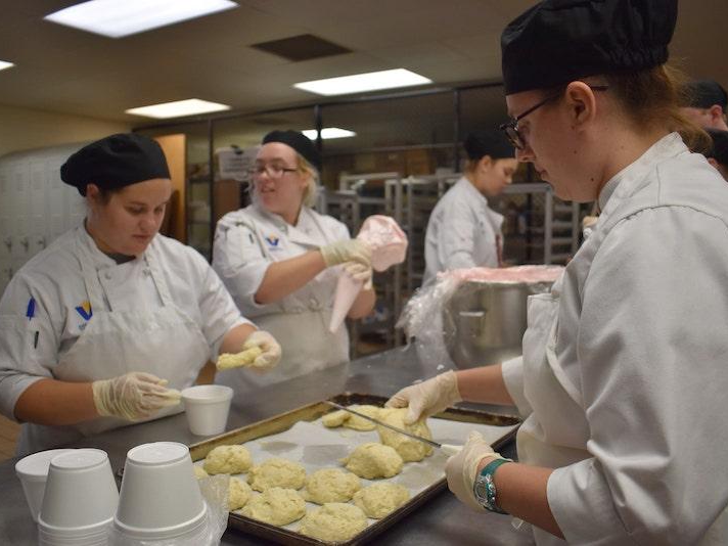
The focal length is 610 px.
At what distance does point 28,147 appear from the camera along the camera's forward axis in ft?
9.25

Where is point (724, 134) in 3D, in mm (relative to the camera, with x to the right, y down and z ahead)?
(1255, -482, 2126)

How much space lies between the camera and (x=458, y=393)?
149cm

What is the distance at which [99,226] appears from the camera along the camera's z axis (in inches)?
71.3

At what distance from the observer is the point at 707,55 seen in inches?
188

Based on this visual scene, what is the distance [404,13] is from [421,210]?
2177mm

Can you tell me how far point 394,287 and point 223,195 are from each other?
290 cm

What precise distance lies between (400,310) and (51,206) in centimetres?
395

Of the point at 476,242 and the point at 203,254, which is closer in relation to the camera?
the point at 476,242

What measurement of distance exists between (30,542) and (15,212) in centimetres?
180

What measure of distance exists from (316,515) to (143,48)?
4.50 metres

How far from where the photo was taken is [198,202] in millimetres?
8120

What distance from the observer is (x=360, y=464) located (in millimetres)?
1400

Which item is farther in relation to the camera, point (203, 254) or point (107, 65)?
point (203, 254)

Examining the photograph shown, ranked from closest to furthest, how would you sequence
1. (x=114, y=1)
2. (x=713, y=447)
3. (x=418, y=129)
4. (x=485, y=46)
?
(x=713, y=447)
(x=114, y=1)
(x=485, y=46)
(x=418, y=129)

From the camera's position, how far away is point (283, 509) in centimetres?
117

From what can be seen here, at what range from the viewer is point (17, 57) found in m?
3.93

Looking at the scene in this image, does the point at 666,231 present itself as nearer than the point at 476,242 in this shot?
Yes

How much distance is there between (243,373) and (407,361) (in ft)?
2.19

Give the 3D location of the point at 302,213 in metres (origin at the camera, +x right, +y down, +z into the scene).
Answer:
(-0.29, -0.28, 2.85)

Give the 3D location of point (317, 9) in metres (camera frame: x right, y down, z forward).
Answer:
(-0.30, -1.68, 3.93)

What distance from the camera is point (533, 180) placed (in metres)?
6.49

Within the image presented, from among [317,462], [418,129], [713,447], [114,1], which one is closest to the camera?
[713,447]
